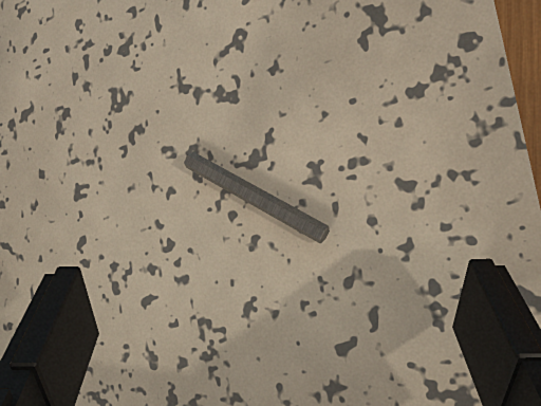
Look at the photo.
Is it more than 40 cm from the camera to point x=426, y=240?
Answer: Nope
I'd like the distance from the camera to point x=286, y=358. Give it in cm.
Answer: It's roughly 16.5 cm from the lens.
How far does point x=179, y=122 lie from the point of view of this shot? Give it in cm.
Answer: About 18.3 cm.
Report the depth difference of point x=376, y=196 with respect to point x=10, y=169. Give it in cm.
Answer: That's about -6.3 cm.
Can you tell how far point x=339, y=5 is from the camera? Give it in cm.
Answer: Estimated at 16.0 cm.
